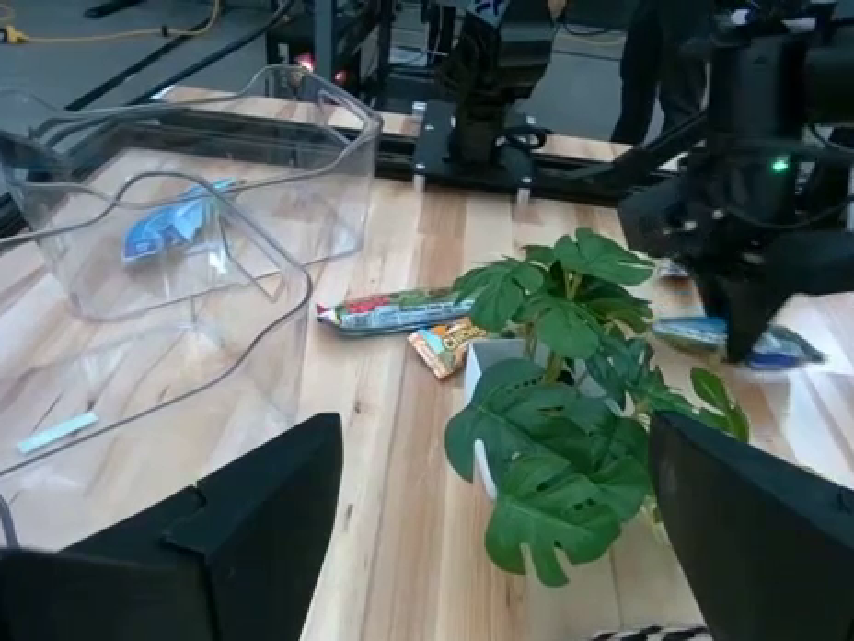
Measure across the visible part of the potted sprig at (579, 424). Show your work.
Physical span ≈ 12.8 cm
Edge pixels: (482, 267), (635, 514)
Apparent span = √((635 - 482)² + (514 - 267)²) = 291 px
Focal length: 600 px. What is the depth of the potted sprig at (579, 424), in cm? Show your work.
Depth = focal length × physical span / apparent span = 600 × 12.8 / 291 = 26.4 cm
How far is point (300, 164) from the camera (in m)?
0.62
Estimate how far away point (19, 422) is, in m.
0.33
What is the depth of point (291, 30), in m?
2.29
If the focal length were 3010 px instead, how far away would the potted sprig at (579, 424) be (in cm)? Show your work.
Depth = focal length × physical span / apparent span = 3010 × 12.8 / 291 = 132.4 cm
